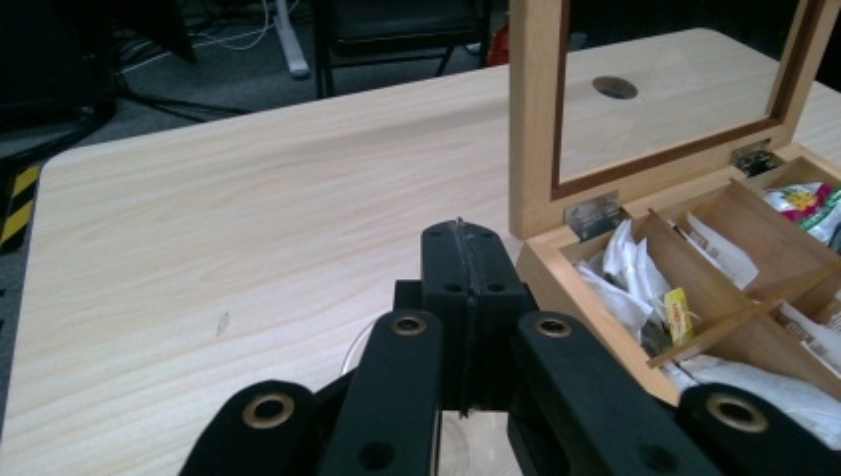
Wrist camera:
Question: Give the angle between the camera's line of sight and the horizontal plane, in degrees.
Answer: 49

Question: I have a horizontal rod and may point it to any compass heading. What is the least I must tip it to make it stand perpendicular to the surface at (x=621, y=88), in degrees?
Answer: 24

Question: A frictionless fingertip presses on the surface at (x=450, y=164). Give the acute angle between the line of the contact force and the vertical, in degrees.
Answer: 0

